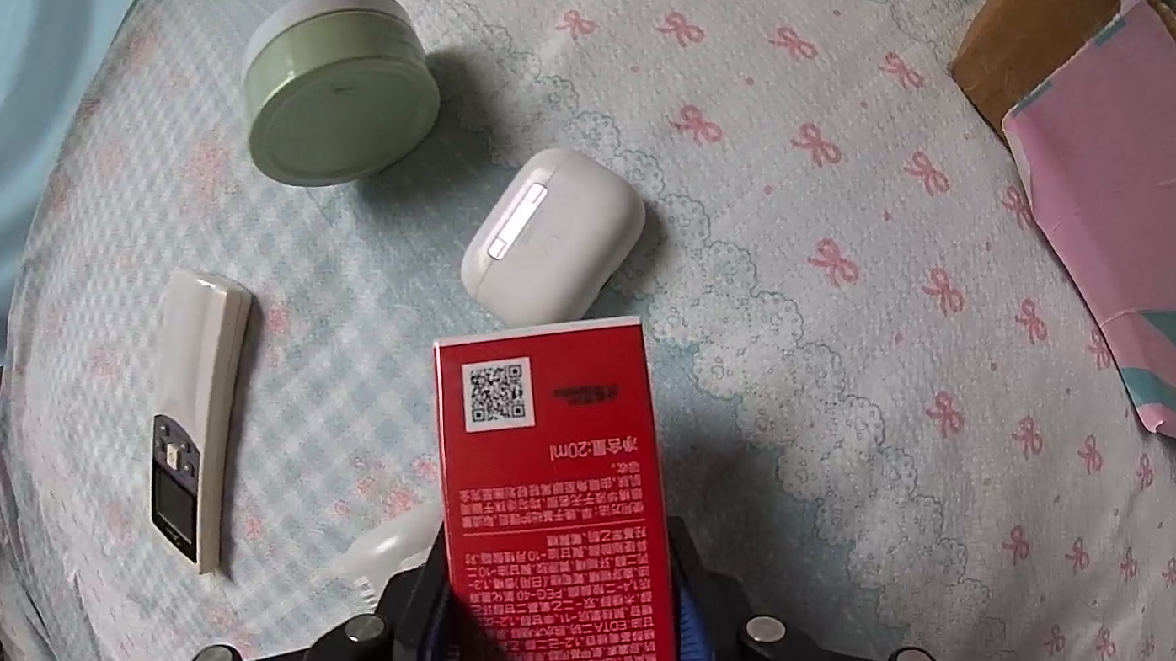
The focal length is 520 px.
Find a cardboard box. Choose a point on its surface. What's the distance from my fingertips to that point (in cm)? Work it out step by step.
Where the fingertips would meet: at (564, 542), depth ≈ 12.9 cm
Cardboard box: at (552, 483), depth ≈ 8.9 cm
Ahead = object depth − fingertip depth = 8.9 − 12.9 = -4.0 cm
Right of the fingertips ≈ -0.2 cm
Down from the fingertips ≈ -2.2 cm
Straight-line distance = √(ahead² + right² + down²) = √((-4.0)² + (-0.2)² + (-2.2)²) = 4.6 cm
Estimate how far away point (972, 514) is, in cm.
13.0
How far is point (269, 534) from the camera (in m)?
0.214
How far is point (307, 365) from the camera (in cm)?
19.8
